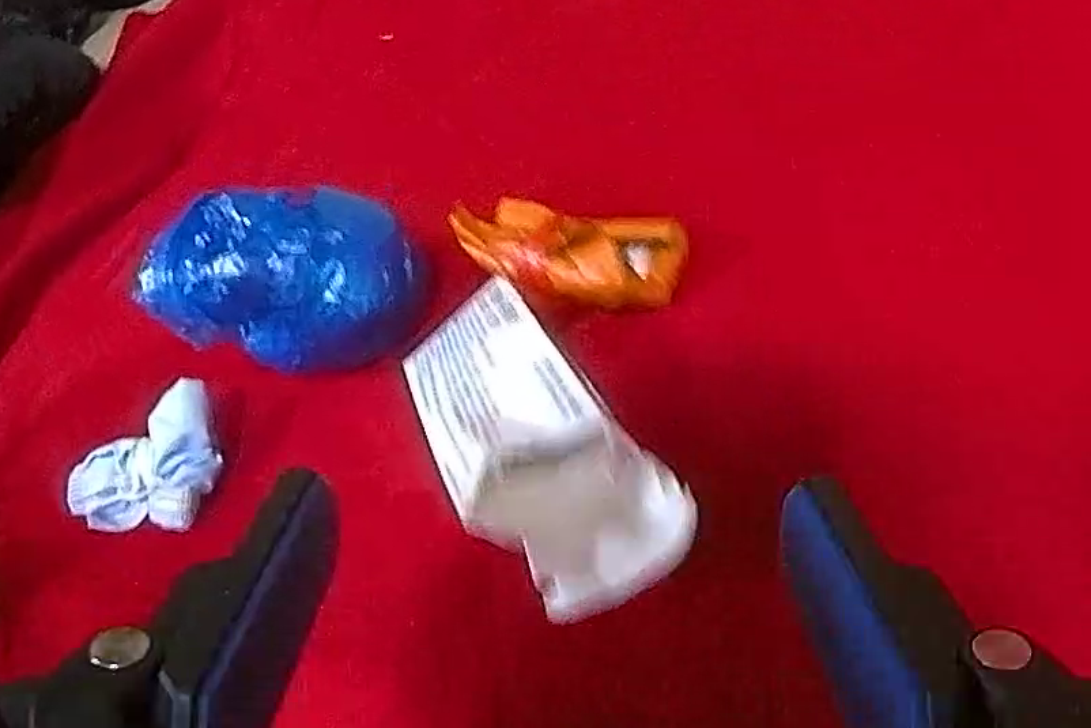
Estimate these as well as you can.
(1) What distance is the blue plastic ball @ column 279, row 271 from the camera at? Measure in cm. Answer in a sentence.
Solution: Relative to the camera, the blue plastic ball @ column 279, row 271 sits at a depth of 26.9 centimetres.
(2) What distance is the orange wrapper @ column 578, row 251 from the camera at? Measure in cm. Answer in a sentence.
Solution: Relative to the camera, the orange wrapper @ column 578, row 251 sits at a depth of 25.0 centimetres.
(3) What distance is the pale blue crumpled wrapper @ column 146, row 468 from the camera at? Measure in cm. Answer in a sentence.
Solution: Relative to the camera, the pale blue crumpled wrapper @ column 146, row 468 sits at a depth of 30.9 centimetres.
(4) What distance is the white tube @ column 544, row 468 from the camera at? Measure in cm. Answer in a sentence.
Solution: Relative to the camera, the white tube @ column 544, row 468 sits at a depth of 18.3 centimetres.
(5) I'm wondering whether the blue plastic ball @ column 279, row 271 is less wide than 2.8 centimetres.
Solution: No.
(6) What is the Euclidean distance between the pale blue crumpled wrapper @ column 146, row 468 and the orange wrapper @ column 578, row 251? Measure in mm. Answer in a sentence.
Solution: Taking depth into account, the pale blue crumpled wrapper @ column 146, row 468 and the orange wrapper @ column 578, row 251 are 205 millimetres apart.
